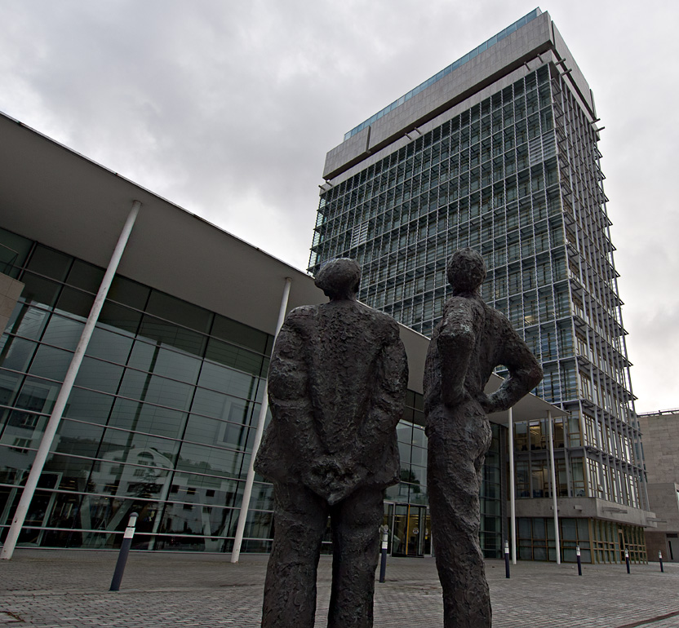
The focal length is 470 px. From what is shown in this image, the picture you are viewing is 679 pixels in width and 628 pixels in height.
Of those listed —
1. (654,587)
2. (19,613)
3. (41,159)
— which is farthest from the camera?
(654,587)

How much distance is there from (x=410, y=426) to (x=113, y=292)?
13011 millimetres

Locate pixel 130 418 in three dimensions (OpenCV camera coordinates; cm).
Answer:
(-561, 281, 1270)

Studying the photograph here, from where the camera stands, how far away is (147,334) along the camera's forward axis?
1375cm

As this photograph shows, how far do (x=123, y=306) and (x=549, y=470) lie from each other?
80.6ft

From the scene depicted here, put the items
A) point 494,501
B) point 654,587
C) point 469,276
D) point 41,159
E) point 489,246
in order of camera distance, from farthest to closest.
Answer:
1. point 489,246
2. point 494,501
3. point 654,587
4. point 41,159
5. point 469,276

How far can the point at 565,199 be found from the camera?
32750mm

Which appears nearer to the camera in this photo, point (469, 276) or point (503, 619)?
point (469, 276)

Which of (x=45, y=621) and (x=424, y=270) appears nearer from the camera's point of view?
(x=45, y=621)

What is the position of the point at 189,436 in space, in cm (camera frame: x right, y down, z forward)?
(-433, 355, 1370)

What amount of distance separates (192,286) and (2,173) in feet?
17.5

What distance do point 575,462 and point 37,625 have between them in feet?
91.4

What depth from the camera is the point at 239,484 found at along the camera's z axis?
1432 cm

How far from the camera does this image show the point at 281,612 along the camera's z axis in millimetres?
2541

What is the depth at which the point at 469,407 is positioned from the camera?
3260mm

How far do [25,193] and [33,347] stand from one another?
145 inches

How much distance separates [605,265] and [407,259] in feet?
49.3

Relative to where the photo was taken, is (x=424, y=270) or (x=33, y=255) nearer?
(x=33, y=255)

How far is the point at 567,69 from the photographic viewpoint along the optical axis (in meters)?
38.7

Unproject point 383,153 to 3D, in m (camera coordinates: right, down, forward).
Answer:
(4.42, -16.23, 47.97)

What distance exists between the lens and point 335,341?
298 cm

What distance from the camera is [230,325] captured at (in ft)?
52.1

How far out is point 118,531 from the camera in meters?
12.0
